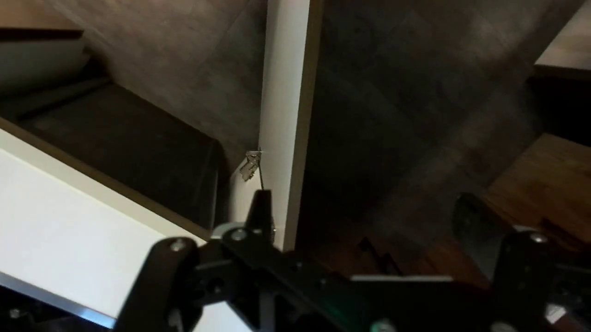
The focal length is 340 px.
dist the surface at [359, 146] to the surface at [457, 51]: 0.50 meters
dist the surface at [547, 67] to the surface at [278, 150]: 1.15 meters
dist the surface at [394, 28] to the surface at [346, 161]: 0.53 meters
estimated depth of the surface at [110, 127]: 0.89 meters
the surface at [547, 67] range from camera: 1.24 meters
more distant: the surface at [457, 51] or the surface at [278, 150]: the surface at [457, 51]
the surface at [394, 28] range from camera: 1.21 meters
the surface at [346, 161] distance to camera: 1.39 meters
